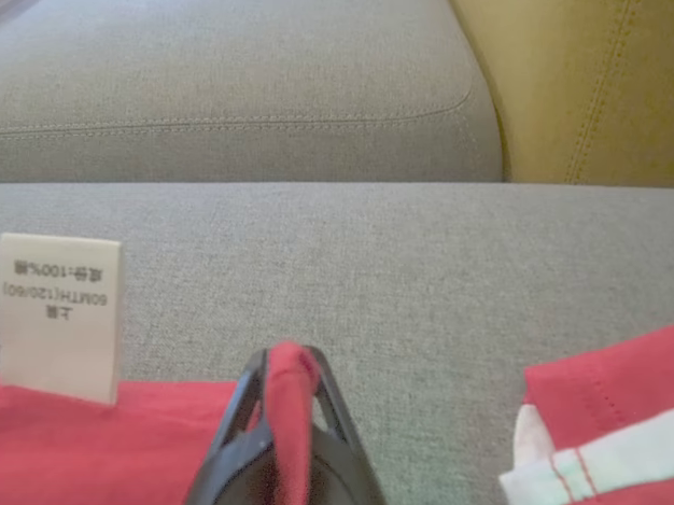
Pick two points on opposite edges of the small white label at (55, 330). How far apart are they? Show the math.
Physical size ≈ 3.2 cm
Edges: (53, 393), (60, 237)
Size in the image = √((60 - 53)² + (393 - 237)²) = 156 px
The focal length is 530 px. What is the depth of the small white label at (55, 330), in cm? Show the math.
Depth = focal length · physical size / size in the image = 530 · 3.2 / 156 = 10.9 cm
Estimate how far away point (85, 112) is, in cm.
43.7
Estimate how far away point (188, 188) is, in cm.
28.9
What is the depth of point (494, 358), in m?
0.16
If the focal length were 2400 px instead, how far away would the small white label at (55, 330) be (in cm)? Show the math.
Depth = focal length · physical size / size in the image = 2400 · 3.2 / 156 = 49.2 cm
